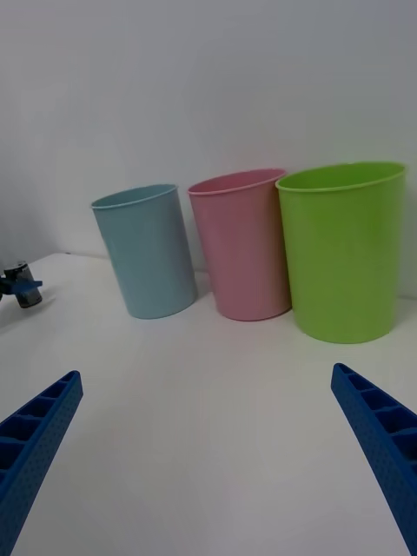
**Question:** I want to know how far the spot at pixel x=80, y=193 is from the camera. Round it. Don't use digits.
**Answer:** Ninety-one centimetres.

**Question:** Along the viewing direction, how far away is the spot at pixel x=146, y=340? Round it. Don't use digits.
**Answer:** Fifty-eight centimetres.

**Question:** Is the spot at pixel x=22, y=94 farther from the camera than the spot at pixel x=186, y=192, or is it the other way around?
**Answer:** The spot at pixel x=22, y=94.

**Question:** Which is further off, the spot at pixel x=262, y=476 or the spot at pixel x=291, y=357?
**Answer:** The spot at pixel x=291, y=357.

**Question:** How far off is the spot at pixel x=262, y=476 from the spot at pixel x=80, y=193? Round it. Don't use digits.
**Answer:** Eighty-one centimetres.

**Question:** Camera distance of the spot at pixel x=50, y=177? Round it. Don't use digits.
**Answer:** Ninety-five centimetres.

